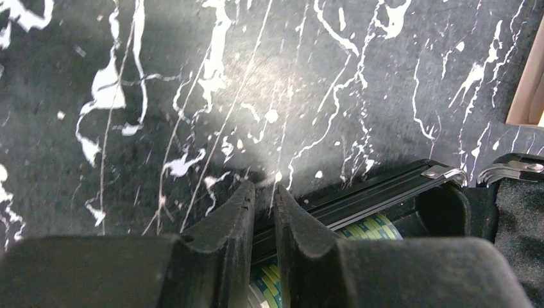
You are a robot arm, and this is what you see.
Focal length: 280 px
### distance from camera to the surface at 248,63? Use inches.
5.5 inches

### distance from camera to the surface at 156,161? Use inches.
5.5 inches

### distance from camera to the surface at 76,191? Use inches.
5.2 inches

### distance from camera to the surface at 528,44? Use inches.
7.7 inches

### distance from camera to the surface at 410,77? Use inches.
6.8 inches

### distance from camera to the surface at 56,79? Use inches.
4.6 inches

